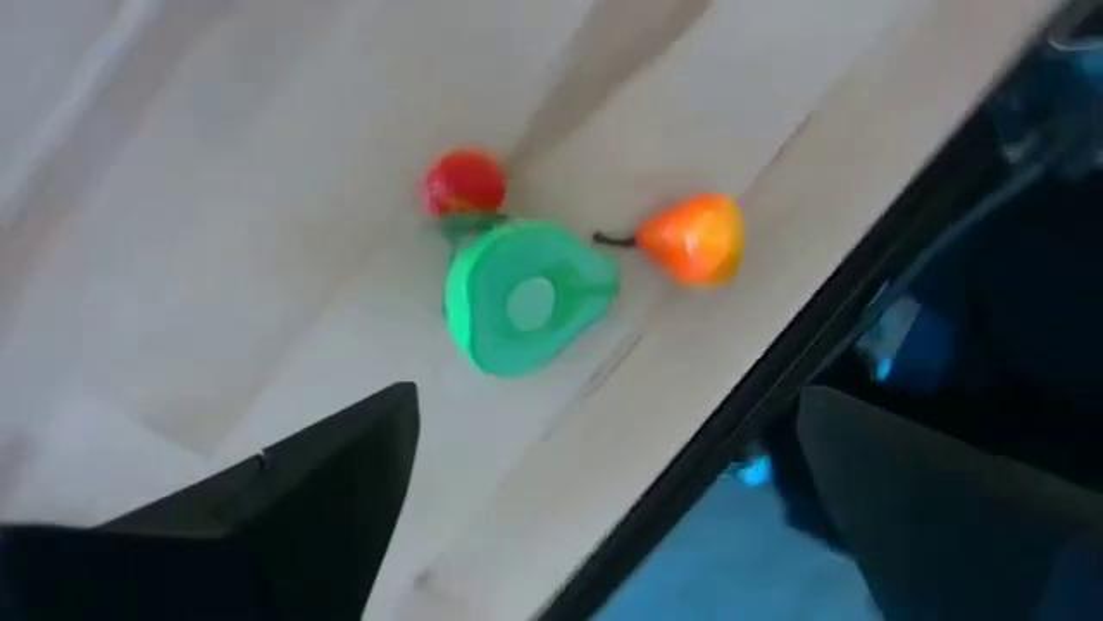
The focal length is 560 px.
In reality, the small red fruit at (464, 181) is 2.9 centimetres wide.
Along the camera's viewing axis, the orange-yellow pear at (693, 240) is 19.7 centimetres out.
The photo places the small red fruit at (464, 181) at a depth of 18.8 centimetres.
